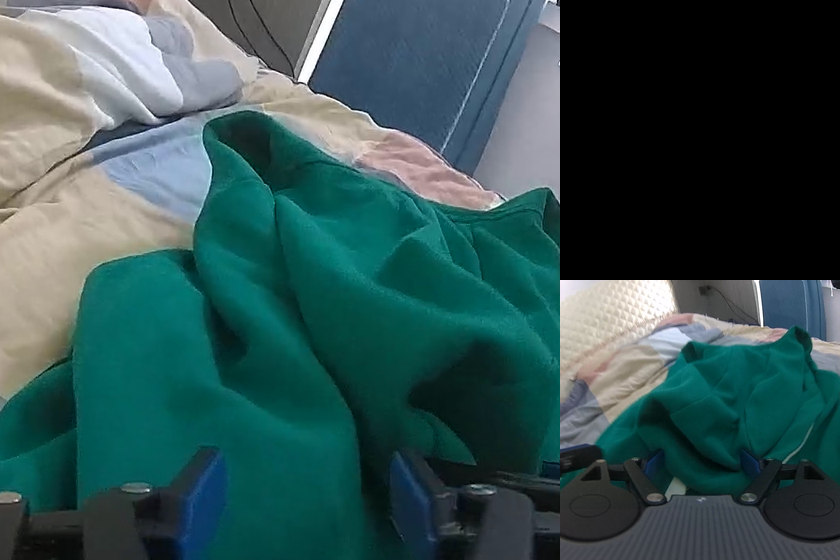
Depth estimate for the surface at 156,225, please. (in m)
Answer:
0.468
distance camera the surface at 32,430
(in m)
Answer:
0.237
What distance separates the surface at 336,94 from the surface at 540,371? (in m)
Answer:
1.336
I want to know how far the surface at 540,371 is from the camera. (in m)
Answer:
0.237
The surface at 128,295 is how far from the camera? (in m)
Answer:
0.294
